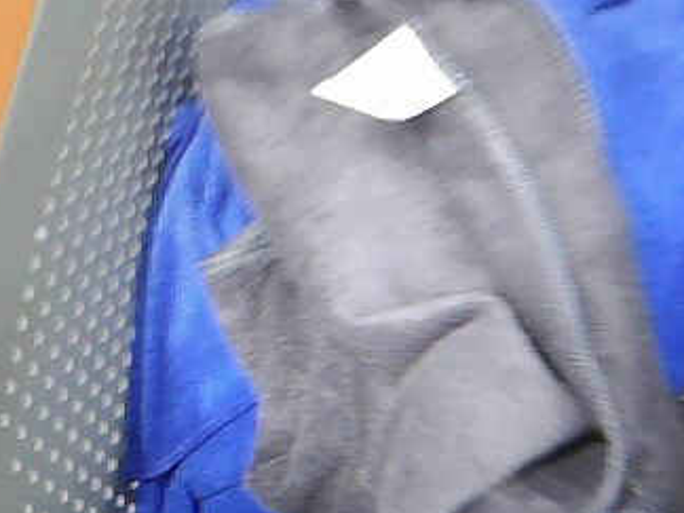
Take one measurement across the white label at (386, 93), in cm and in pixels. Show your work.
Physical size ≈ 2.5 cm
Opposite edges: (360, 56), (407, 121)
Apparent size = √((407 − 360)² + (121 − 56)²) = 80 px
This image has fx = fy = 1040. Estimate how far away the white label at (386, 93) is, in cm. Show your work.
Distance = focal length × physical size ÷ apparent size = 1040 × 2.5 ÷ 80 = 32.5 cm
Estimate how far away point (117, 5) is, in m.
0.362
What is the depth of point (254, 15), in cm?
36.9
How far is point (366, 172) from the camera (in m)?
0.338
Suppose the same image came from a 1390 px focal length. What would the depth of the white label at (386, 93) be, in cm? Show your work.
Distance = focal length × physical size ÷ apparent size = 1390 × 2.5 ÷ 80 = 43.4 cm
